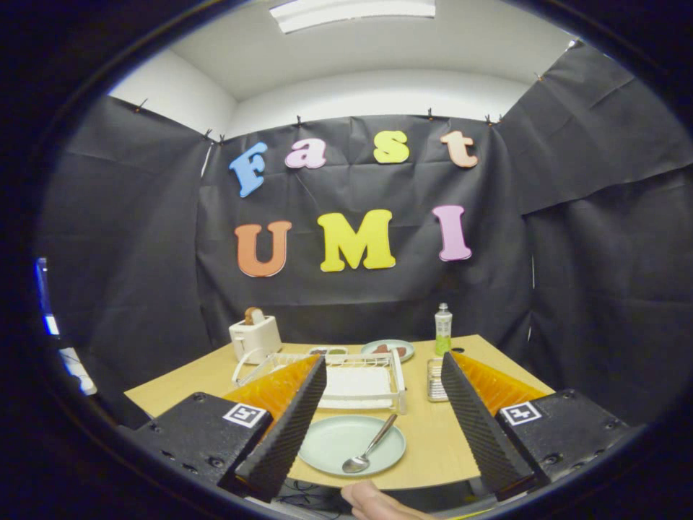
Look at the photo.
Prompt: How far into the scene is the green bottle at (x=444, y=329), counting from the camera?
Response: 71.3 centimeters

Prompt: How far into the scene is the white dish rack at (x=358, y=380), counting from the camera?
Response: 58.4 centimeters

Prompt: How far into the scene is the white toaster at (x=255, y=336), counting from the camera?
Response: 72.3 centimeters

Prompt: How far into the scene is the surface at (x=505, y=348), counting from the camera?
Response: 90.5 centimeters

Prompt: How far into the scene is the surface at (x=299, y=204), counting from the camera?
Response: 112.5 centimeters

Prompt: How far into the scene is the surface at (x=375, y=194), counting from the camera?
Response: 109.5 centimeters

